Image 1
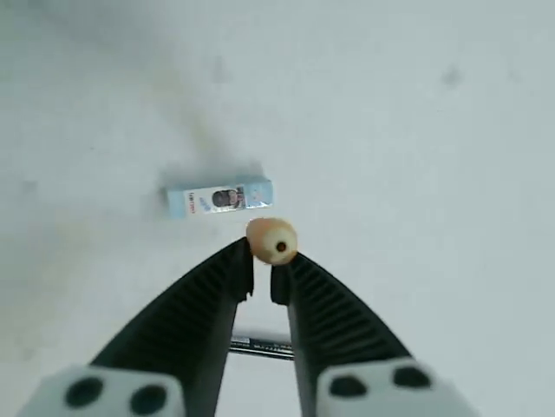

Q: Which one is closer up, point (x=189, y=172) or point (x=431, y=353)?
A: point (x=189, y=172)
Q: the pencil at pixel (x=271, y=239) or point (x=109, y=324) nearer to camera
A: pencil at pixel (x=271, y=239)
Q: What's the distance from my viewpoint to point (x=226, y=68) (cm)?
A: 23.2
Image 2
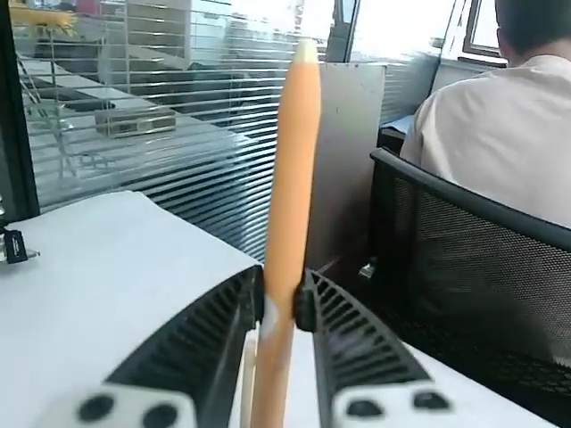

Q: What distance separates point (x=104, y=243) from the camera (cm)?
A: 56.5
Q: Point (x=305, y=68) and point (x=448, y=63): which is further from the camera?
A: point (x=448, y=63)
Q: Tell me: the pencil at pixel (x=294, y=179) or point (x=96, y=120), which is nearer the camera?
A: pencil at pixel (x=294, y=179)
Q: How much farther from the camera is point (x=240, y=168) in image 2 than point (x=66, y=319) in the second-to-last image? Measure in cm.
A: 70.9
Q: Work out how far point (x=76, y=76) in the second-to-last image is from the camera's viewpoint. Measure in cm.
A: 22.2
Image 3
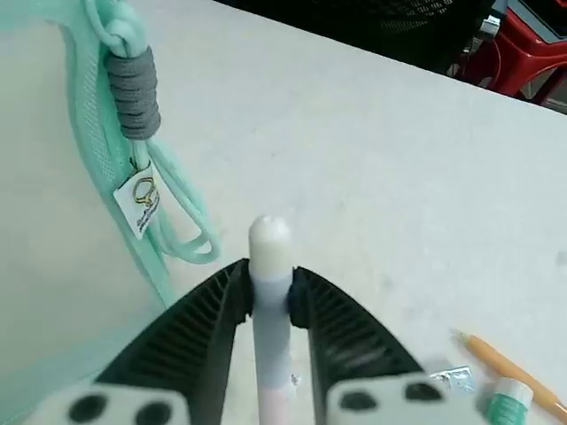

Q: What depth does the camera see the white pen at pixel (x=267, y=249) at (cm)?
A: 12.3
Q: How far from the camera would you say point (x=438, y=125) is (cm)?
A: 36.5
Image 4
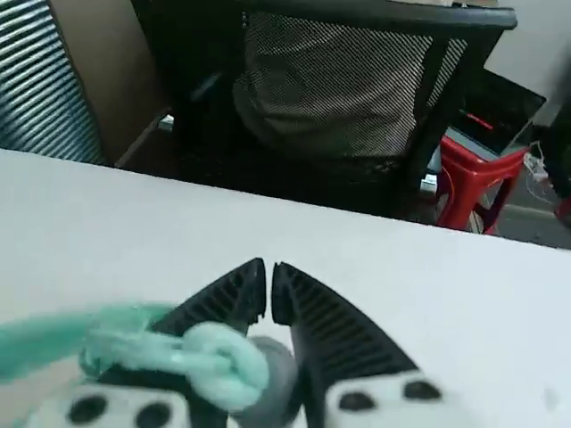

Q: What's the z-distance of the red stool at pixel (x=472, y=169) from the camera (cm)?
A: 110.1
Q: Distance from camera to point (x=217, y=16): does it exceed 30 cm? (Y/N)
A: Y
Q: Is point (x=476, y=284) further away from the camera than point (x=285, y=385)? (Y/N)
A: Y
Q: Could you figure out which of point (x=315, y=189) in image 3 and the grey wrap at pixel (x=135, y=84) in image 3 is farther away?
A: point (x=315, y=189) in image 3
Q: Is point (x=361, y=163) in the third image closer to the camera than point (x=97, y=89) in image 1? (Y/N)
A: N
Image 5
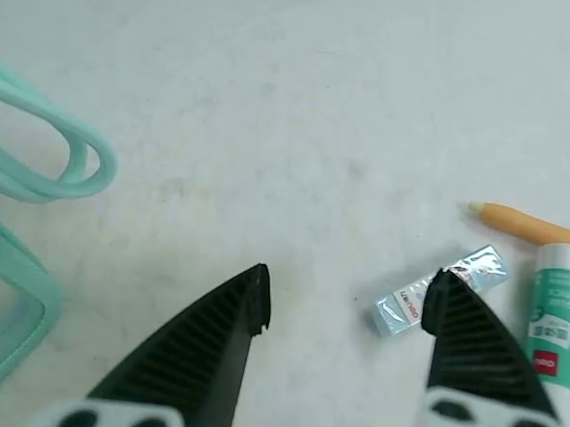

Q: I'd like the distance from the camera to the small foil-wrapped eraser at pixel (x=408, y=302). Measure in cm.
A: 18.8
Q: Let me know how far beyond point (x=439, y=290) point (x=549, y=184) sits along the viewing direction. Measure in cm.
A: 10.6
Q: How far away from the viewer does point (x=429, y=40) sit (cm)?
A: 25.7
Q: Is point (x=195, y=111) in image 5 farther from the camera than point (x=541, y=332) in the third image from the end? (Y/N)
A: N
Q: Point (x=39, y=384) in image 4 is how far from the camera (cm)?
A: 26.4
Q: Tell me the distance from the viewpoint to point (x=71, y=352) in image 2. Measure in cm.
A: 40.1
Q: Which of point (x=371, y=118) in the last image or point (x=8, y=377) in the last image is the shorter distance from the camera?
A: point (x=8, y=377) in the last image
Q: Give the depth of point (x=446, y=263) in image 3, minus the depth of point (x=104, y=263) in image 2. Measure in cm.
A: -22.4
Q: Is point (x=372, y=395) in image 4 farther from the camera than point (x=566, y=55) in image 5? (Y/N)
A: N
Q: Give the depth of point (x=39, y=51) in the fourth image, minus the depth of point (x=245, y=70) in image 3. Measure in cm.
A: 43.7
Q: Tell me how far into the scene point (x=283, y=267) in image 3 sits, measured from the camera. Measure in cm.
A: 12.6
